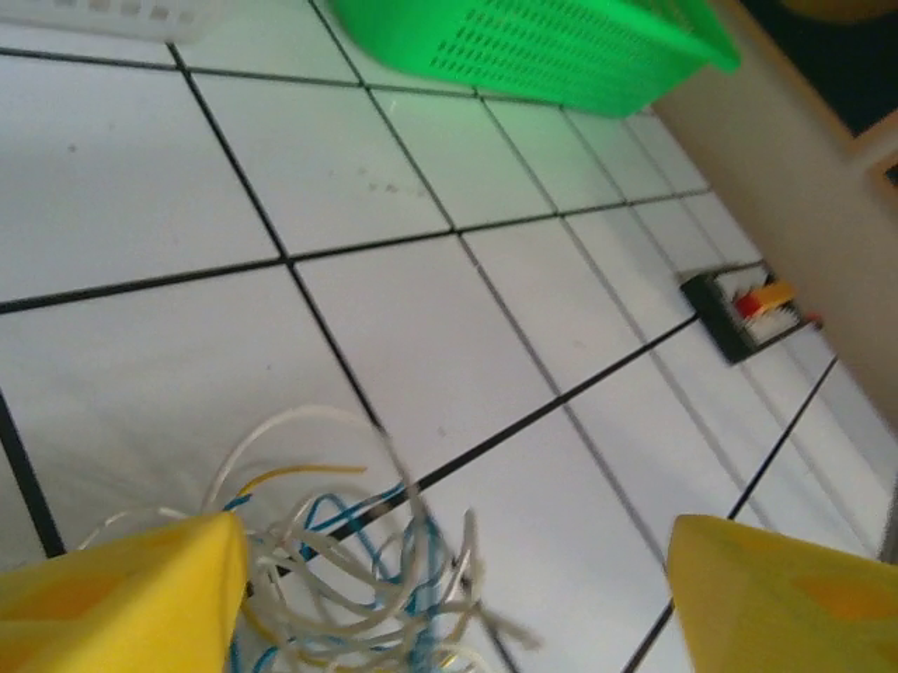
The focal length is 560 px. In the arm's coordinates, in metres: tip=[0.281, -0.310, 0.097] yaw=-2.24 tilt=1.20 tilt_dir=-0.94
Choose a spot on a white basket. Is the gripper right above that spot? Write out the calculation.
White basket: pixel (150, 20)
Where the gripper would land: (275, 623)
Offset right in the image: about -0.098 m
Offset up in the image: about 0.202 m
Image right, in the arm's axes = (cos(yaw), sin(yaw)) = (cos(-2.24), sin(-2.24)) = (-0.620, -0.784)
Image up, in the arm's axes = (-sin(yaw), cos(yaw)) = (0.784, -0.620)
Move = offset right * image right + offset up * image up = -0.098 * (-0.620, -0.784) + 0.202 * (0.784, -0.620) = (0.219, -0.048) m
Goal = tip + move = (0.281, -0.310) + (0.219, -0.048) = (0.500, -0.358) m
Length of the move = sqrt(0.219^2 + (-0.048)^2) = 0.224 m
Lined up (within 0.02 m)? 0.224 >= 0.02, so no
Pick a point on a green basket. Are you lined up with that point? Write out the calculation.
Green basket: pixel (606, 56)
Where the gripper would land: (275, 623)
Offset right in the image: about 0.136 m
Offset up in the image: about 0.349 m
Image right, in the arm's axes = (cos(yaw), sin(yaw)) = (cos(-2.24), sin(-2.24)) = (-0.620, -0.784)
Image up, in the arm's axes = (-sin(yaw), cos(yaw)) = (0.784, -0.620)
Move = offset right * image right + offset up * image up = 0.136 * (-0.620, -0.784) + 0.349 * (0.784, -0.620) = (0.189, -0.323) m
Goal = tip + move = (0.281, -0.310) + (0.189, -0.323) = (0.470, -0.633) m
Length of the move = sqrt(0.189^2 + (-0.323)^2) = 0.374 m
Lined up (within 0.02 m)? 0.374 >= 0.02, so no
